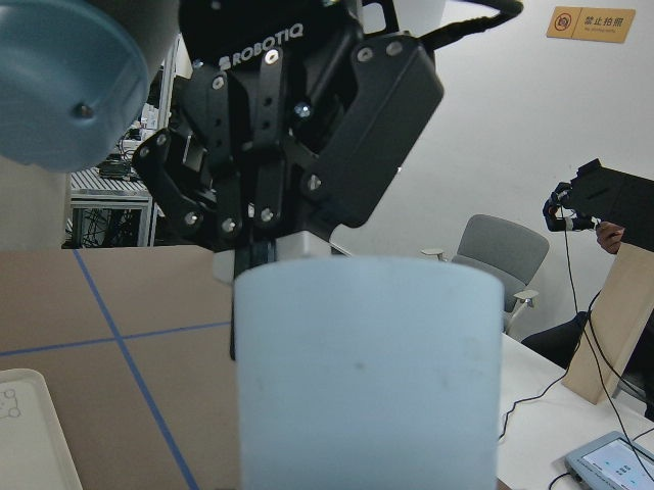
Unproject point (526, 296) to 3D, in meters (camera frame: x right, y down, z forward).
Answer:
(0.950, 0.255, 2.261)

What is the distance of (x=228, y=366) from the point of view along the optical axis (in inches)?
31.83

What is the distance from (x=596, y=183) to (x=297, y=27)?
1181 mm

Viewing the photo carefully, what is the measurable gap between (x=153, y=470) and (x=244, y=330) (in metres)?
0.551

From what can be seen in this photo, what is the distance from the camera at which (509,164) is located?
8.907 ft

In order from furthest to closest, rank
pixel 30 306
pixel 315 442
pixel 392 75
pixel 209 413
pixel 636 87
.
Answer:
pixel 636 87, pixel 30 306, pixel 209 413, pixel 392 75, pixel 315 442

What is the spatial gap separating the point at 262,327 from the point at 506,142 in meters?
2.873

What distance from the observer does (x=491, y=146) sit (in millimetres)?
2805

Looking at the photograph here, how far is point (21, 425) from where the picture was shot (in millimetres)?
593

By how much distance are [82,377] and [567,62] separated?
2622 millimetres

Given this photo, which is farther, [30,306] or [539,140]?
[539,140]

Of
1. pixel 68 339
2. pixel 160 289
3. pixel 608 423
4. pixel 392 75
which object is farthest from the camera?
pixel 608 423

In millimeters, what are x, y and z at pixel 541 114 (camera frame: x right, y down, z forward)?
(1154, -698, 2560)

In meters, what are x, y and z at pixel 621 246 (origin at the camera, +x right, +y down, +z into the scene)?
(0.696, 0.007, 1.118)

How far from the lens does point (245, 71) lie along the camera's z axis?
0.200 m

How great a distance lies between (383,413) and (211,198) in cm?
12.6

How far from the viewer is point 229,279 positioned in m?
0.180

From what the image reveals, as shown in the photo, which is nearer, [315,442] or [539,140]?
[315,442]

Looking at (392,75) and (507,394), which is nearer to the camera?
(392,75)

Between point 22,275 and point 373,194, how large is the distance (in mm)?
993

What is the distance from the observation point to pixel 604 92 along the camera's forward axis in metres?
2.309

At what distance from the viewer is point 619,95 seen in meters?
2.253

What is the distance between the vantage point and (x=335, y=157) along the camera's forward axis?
0.160 metres
